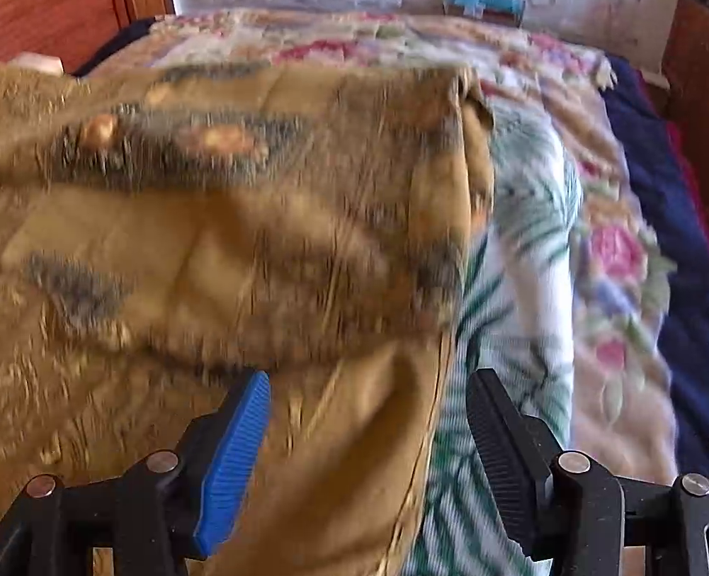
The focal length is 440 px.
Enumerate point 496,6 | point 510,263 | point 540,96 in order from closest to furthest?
point 510,263 < point 540,96 < point 496,6

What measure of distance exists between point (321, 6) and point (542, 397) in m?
2.126

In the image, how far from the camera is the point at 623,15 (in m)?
1.414

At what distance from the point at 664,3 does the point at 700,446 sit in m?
1.936

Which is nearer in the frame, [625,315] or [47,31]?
[625,315]

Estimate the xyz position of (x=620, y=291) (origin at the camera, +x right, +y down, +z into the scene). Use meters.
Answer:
(0.394, 0.008, 0.575)

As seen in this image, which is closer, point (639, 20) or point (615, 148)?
point (615, 148)

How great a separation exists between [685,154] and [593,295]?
696mm

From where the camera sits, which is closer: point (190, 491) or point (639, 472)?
point (190, 491)

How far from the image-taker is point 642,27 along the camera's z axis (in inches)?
56.03

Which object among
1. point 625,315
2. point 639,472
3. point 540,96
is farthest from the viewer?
point 540,96

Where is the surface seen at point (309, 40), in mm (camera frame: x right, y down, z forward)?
(-127, -680, 1089)

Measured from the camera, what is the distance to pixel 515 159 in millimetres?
271

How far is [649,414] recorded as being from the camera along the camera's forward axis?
1.487 ft

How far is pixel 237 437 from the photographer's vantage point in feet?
0.294

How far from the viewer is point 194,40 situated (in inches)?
42.15

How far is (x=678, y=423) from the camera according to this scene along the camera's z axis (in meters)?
0.436

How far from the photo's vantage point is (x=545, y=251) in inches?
8.75

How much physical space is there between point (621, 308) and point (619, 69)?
94.7 cm

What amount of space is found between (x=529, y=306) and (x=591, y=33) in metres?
1.996

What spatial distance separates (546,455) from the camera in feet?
0.249

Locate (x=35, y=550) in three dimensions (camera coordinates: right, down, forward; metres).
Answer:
(-0.052, 0.043, 0.048)

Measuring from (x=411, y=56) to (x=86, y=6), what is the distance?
93.8 centimetres
